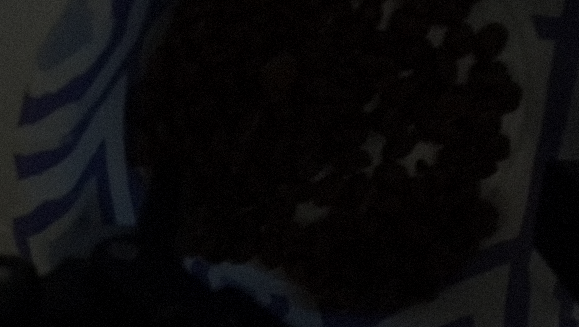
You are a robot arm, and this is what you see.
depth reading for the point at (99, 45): 13.4cm.
